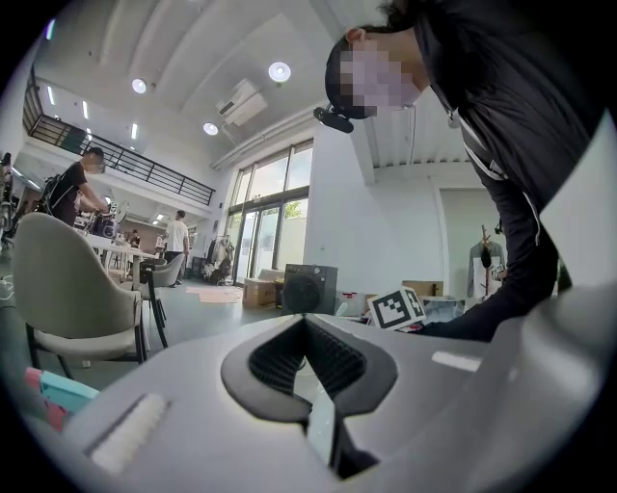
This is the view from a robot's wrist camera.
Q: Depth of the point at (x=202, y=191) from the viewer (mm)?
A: Around 5054 mm.
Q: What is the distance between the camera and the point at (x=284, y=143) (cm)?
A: Its depth is about 409.8 cm.
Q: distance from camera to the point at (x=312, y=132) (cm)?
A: I'd say 357.6 cm.
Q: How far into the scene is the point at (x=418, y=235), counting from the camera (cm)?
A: Estimated at 194.4 cm.
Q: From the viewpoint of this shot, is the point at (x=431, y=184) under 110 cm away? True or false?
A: False
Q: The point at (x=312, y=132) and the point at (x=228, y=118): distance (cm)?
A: 282.4 cm or so.
